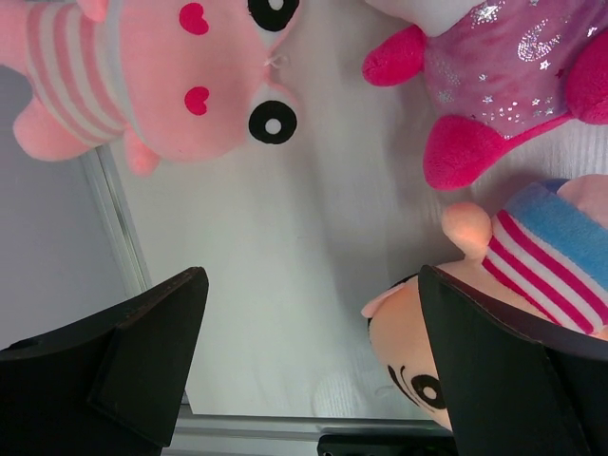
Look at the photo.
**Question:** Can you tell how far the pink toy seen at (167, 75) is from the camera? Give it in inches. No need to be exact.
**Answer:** 7

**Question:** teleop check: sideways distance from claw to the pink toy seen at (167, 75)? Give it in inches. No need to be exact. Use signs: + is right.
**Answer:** -3

